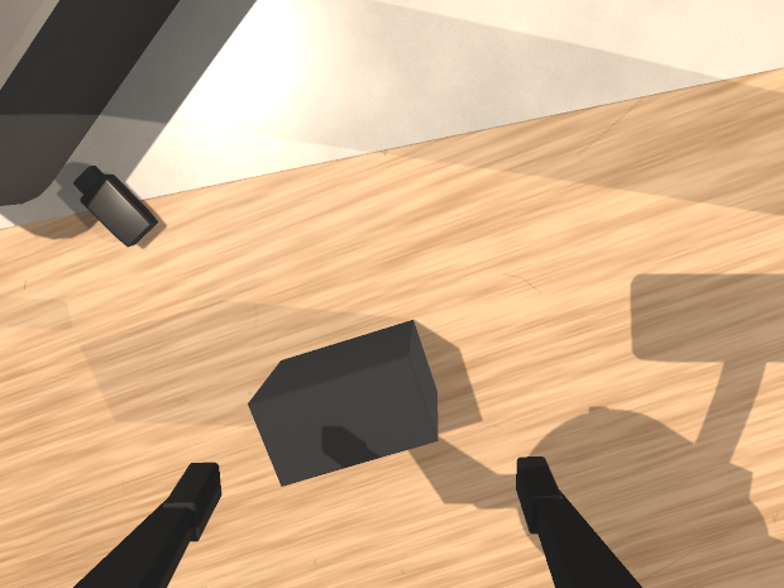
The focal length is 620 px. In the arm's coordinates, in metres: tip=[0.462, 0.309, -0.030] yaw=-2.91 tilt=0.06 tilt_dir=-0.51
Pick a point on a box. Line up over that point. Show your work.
Box: at (347, 404)
Going straight down, the gripper lands at: (386, 395)
Gap right in the image ≈ -0.014 m
Gap up in the image ≈ -0.004 m
Image right, in the arm's axes = (cos(yaw), sin(yaw)) = (cos(-2.91), sin(-2.91)) = (-0.973, -0.230)
Image up, in the arm's axes = (-sin(yaw), cos(yaw)) = (0.230, -0.973)
Move = gap right × image right + gap up × image up = -0.014 × (-0.973, -0.230) + (-0.004) × (0.230, -0.973) = (0.013, 0.007) m
Goal = tip + move = (0.462, 0.309) + (0.013, 0.007) = (0.475, 0.316) m
Distance to move = √(0.013² + 0.007²) = 0.015 m
Lined up before moving (within 0.02 m)? 0.015 < 0.02, so yes
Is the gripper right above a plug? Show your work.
Plug: at (114, 205)
Going straight down, the gripper lands at: (386, 395)
Gap right in the image ≈ -0.116 m
Gap up in the image ≈ 0.066 m
Image right, in the arm's axes = (cos(yaw), sin(yaw)) = (cos(-2.91), sin(-2.91)) = (-0.973, -0.230)
Image up, in the arm's axes = (-sin(yaw), cos(yaw)) = (0.230, -0.973)
Move = gap right × image right + gap up × image up = -0.116 × (-0.973, -0.230) + 0.066 × (0.230, -0.973) = (0.128, -0.038) m
Goal = tip + move = (0.462, 0.309) + (0.128, -0.038) = (0.590, 0.271) m
Distance to move = √(0.128² + (-0.038)²) = 0.134 m
Lined up (within 0.02 m)? 0.134 ≥ 0.02, so no
